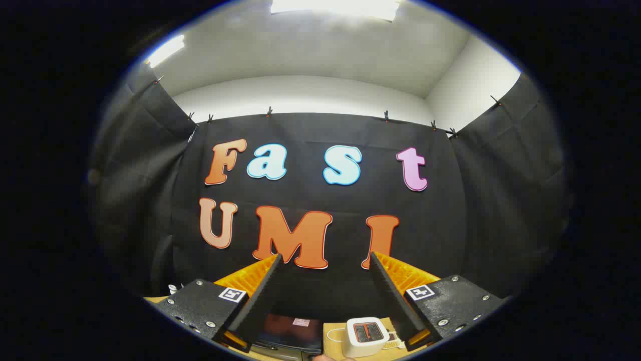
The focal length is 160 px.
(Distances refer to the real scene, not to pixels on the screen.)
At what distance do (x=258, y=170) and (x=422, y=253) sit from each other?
3.050ft

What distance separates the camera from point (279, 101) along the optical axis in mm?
1779

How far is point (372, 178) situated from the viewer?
747mm

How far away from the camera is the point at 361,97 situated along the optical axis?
6.225 feet

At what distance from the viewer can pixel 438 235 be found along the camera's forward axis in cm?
62.3

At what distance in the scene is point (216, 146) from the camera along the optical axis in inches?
33.77

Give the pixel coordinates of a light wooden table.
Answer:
(334, 335)

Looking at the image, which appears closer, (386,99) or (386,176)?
(386,176)

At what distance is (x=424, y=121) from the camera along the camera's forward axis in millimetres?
1856

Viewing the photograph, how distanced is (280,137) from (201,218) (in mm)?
695

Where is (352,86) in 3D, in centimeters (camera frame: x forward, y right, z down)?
(195.8, 39.6, -169.0)

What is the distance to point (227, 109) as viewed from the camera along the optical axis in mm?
1707

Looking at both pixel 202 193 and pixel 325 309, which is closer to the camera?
pixel 325 309

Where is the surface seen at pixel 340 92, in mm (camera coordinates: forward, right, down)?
(1902, 213, -1489)

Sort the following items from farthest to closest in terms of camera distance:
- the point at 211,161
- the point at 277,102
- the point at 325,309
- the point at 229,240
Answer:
the point at 277,102 → the point at 211,161 → the point at 229,240 → the point at 325,309

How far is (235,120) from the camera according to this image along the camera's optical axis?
0.94 metres

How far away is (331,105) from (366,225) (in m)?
1.77

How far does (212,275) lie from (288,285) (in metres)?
0.46
